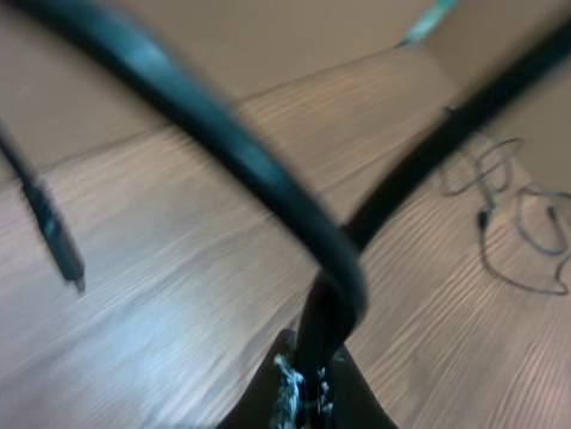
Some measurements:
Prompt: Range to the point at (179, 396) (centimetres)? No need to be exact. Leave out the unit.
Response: 37

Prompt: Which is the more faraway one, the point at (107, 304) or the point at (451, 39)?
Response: point at (451, 39)

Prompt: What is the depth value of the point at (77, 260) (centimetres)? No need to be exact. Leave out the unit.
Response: 39

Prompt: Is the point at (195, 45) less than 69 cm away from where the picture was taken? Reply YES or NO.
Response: YES.

